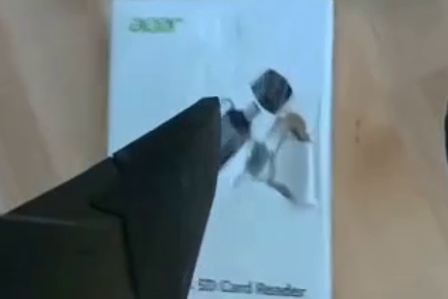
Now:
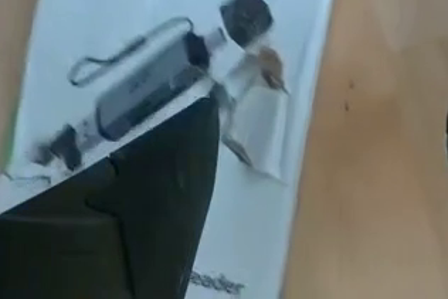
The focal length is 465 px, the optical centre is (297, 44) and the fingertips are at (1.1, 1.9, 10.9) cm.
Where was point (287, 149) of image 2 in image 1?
[319, 183]
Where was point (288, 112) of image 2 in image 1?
[315, 156]
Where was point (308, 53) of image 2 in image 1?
[322, 109]
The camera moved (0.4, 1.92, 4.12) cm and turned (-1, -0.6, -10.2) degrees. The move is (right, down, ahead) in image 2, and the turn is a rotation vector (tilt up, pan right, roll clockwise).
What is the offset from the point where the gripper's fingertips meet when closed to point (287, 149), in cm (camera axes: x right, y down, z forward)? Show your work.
Match in image 1: (319, 183)
Lens distortion: small
Without the rotation = (319, 183) rotated by (1, 0.6, 10.2) degrees = (300, 176)
Parallax in y = 176 - 149 = 27 px
Pixels from centre = 176 - 44 = 132 px
Depth = (focal length * move down - pixels from centre * move ahead) / parallax = (465 * 1.92 - 132 * 4.12) / 27 = (892.8 - 543.84) / 27 = 348.96 / 27 = 12.9 cm
Right of the camera = (x - centre x) * depth / focal length = (287 - 297) * 12.9 / 465 = -0.3 cm
Down from the camera = (y - centre y) * depth / focal length = (149 - 44) * 12.9 / 465 = 2.9 cm
From the fingertips = (right, down, depth) - fingertips = (-0.3, 2.9, 12.9) - (1.1, 1.9, 10.9) = (-1.4, 1.0, 2.0) cm
Would the fingertips close on that exact spot? maybe
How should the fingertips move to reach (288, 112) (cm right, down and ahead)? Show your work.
Match in image 1: (315, 156)
Lens distortion: small
Without the rotation = (315, 156) rotated by (1, 0.6, 10.2) degrees = (300, 149)
Parallax in y = 149 - 112 = 37 px
Pixels from centre = 149 - 44 = 105 px
Depth = (focal length * move down - pixels from centre * move ahead) / parallax = (465 * 1.92 - 105 * 4.12) / 37 = (892.8 - 432.6) / 37 = 460.2 / 37 = 12.4 cm
Right of the camera = (x - centre x) * depth / focal length = (288 - 297) * 12.4 / 465 = -0.2 cm
Down from the camera = (y - centre y) * depth / focal length = (112 - 44) * 12.4 / 465 = 1.8 cm
From the fingertips = (right, down, depth) - fingertips = (-0.2, 1.8, 12.4) - (1.1, 1.9, 10.9) = (-1.3, -0.1, 1.5) cm
Would the fingertips close on that exact spot? maybe
